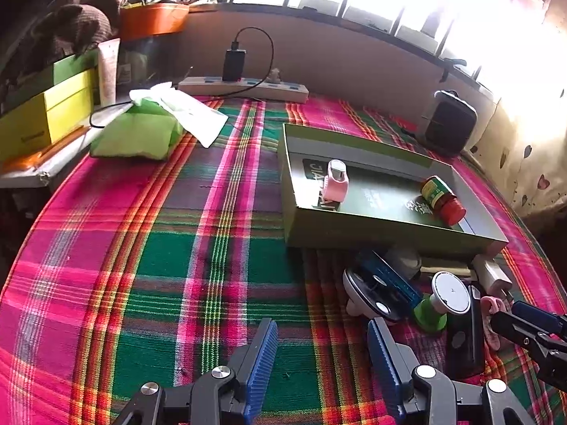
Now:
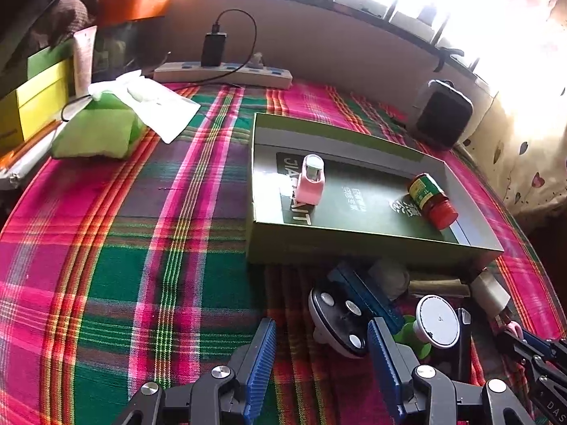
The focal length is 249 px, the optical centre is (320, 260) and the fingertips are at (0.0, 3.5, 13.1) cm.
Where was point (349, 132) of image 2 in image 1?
[365, 140]
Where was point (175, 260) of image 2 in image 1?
[221, 244]
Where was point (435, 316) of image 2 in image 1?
[448, 287]
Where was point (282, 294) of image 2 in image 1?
[318, 272]
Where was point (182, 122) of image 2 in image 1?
[215, 130]
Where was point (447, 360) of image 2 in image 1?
[461, 330]
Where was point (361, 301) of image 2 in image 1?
[385, 277]
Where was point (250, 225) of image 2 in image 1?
[292, 212]
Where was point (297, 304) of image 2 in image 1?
[331, 280]
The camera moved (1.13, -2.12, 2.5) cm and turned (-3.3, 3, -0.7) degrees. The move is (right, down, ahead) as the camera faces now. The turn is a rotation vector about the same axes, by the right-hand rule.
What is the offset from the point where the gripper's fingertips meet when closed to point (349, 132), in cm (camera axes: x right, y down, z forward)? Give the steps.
Match in image 1: (365, 140)
Lens distortion: too large to triangulate
Depth: about 23.3 cm
Right of the camera: about 3.1 cm
Down from the camera: about -13.4 cm
From the fingertips = (right, down, depth) - fingertips = (3.1, -13.4, 23.3) - (0.0, 3.5, 13.1) = (3.1, -16.9, 10.2) cm
Would closing now pinch that exact spot? no
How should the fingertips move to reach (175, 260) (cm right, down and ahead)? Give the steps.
Match in image 1: (221, 244)
Lens distortion: large, but it has little effect on this depth
Without the rotation = (221, 244) rotated by (3.3, -3, 0.7) degrees = (205, 228)
Shift in y = 228 - 260 = -32 px
Pixels from centre = 228 - 260 = -32 px
Depth = (focal length * move down - pixels from centre * move ahead) / shift = (249 * (-2.12) - (-32) * 2.5) / (-32) = (-527.88 - (-80)) / (-32) = -447.88 / (-32) = 14.0 cm
Right of the camera: about -9.3 cm
Down from the camera: about 0.0 cm
From the fingertips = (right, down, depth) - fingertips = (-9.3, 0.0, 14.0) - (0.0, 3.5, 13.1) = (-9.3, -3.5, 0.9) cm
Would closing now pinch that exact spot? no
